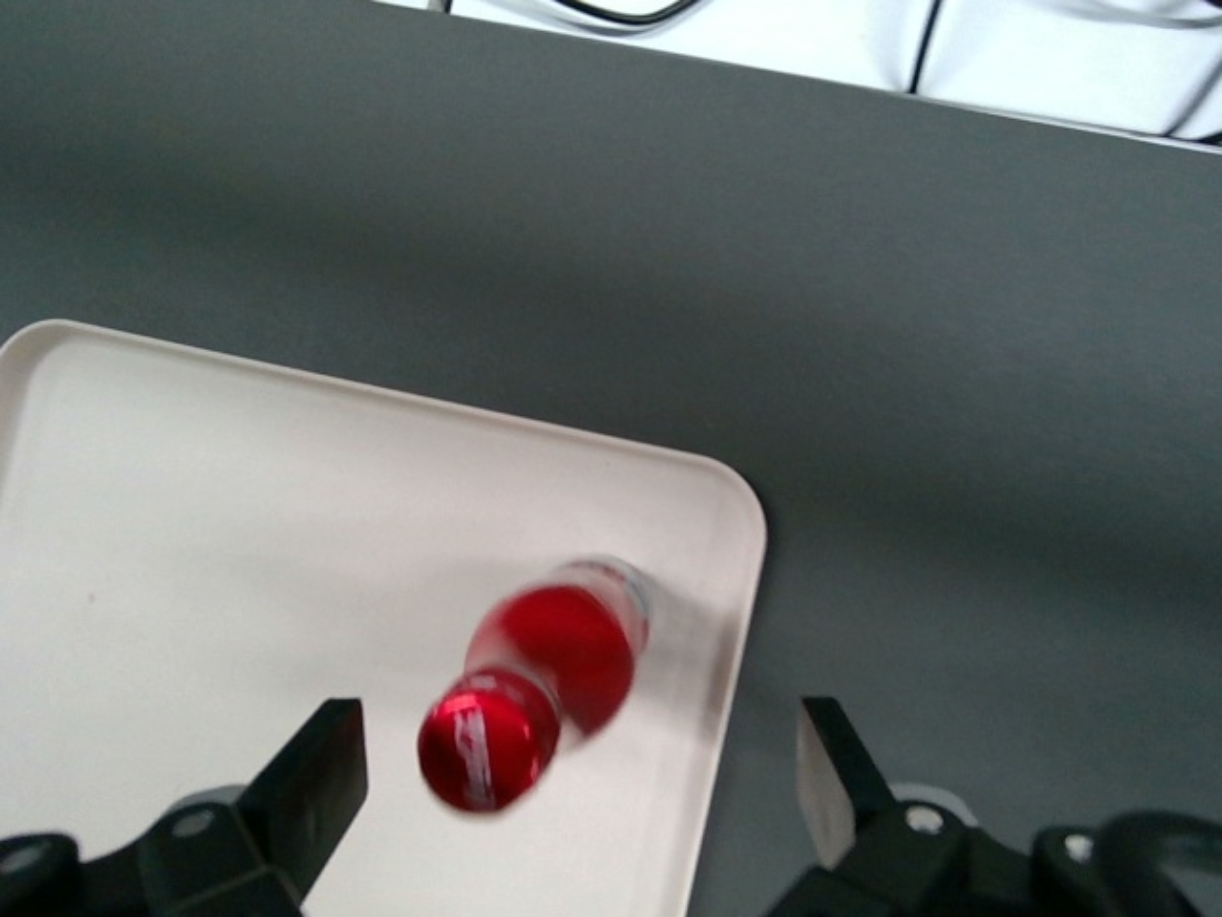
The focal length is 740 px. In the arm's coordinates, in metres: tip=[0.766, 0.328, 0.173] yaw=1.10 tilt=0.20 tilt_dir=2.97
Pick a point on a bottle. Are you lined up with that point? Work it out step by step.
Bottle: pixel (545, 690)
Where the gripper would land: (602, 652)
Gap right in the picture ≈ -0.009 m
Gap up in the picture ≈ 0.001 m
Picture right, in the arm's axes = (cos(yaw), sin(yaw)) = (cos(1.10), sin(1.10)) = (0.454, 0.891)
Picture up, in the arm's axes = (-sin(yaw), cos(yaw)) = (-0.891, 0.454)
Move = gap right × picture right + gap up × picture up = -0.009 × (0.454, 0.891) + 0.001 × (-0.891, 0.454) = (-0.005, -0.008) m
Goal = tip + move = (0.766, 0.328) + (-0.005, -0.008) = (0.761, 0.320) m
Distance to move = √((-0.005)² + (-0.008)²) = 0.009 m
Lined up (within 0.02 m)? 0.009 < 0.02, so yes
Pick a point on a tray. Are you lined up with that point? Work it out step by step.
Tray: pixel (251, 518)
Where the gripper would land: (602, 652)
Gap right in the picture ≈ -0.179 m
Gap up in the picture ≈ 0.043 m
Picture right, in the arm's axes = (cos(yaw), sin(yaw)) = (cos(1.10), sin(1.10)) = (0.454, 0.891)
Picture up, in the arm's axes = (-sin(yaw), cos(yaw)) = (-0.891, 0.454)
Move = gap right × picture right + gap up × picture up = -0.179 × (0.454, 0.891) + 0.043 × (-0.891, 0.454) = (-0.120, -0.140) m
Goal = tip + move = (0.766, 0.328) + (-0.120, -0.140) = (0.646, 0.188) m
Distance to move = √((-0.120)² + (-0.140)²) = 0.184 m
Lined up (within 0.02 m)? 0.184 ≥ 0.02, so no
